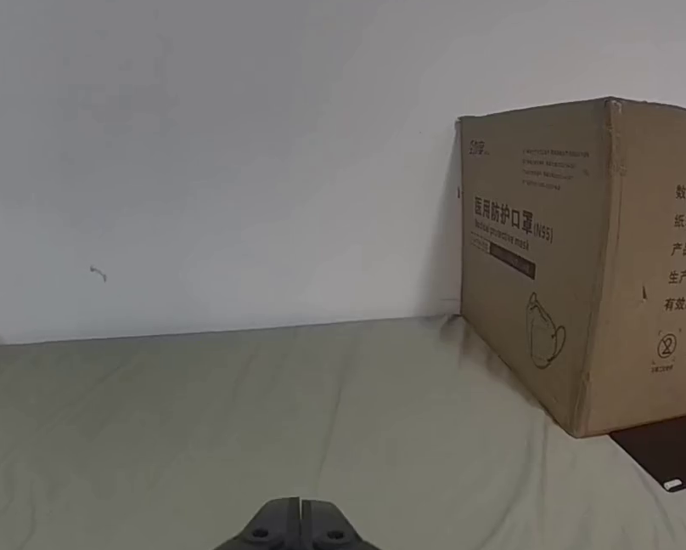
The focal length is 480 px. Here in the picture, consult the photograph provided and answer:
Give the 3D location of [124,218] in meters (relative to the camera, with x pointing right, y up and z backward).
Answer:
(-0.536, 0.146, -1.107)

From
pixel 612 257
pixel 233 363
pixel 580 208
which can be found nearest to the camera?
pixel 612 257

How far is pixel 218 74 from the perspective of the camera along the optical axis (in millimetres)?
1054

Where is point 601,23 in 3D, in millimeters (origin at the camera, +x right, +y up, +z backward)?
(718, 688, -1103)

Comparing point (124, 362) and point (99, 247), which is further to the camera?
point (99, 247)

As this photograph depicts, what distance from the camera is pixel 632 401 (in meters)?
0.67

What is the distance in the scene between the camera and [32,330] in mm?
1138

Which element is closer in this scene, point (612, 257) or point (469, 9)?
point (612, 257)

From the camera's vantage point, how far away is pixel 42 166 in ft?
3.43

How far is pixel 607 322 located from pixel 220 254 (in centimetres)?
87.0

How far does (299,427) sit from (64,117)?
93.3 cm

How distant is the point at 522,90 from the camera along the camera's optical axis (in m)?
1.14

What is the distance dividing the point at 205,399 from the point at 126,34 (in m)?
0.87

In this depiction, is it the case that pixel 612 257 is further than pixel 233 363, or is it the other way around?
pixel 233 363

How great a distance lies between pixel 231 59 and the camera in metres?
1.05

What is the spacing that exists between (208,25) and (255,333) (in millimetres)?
753

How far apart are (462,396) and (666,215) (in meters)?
0.45

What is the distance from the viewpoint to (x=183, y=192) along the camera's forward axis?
1112mm

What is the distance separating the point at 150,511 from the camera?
1.734 ft

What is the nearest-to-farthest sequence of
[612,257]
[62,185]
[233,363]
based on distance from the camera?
1. [612,257]
2. [233,363]
3. [62,185]

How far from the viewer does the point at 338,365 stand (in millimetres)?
958

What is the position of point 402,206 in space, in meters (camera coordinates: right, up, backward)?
(0.147, 0.170, -1.185)

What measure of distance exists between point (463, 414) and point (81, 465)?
1.991ft
